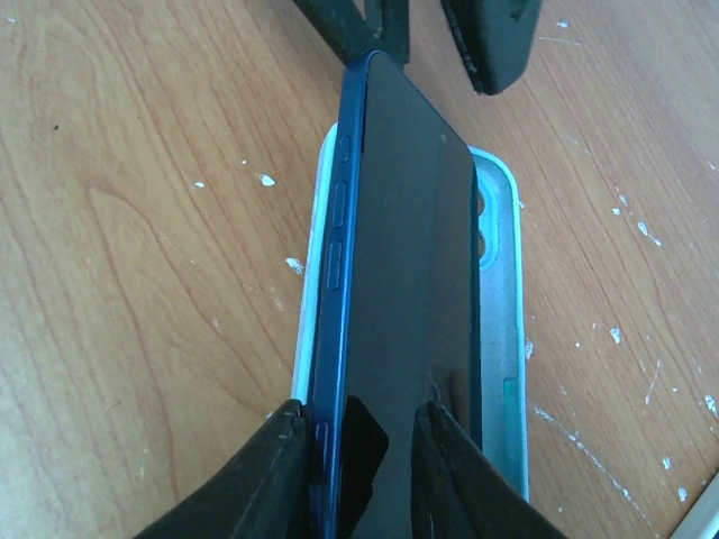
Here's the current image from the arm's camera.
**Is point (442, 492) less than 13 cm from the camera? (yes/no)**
yes

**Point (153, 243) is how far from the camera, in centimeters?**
12.8 cm from the camera.

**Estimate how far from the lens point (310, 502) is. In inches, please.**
I'd say 3.2 in.

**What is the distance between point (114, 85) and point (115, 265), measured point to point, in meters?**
roughly 0.059 m

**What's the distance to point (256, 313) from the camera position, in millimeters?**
Roughly 132 mm.

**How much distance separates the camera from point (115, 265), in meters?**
Roughly 0.123 m.

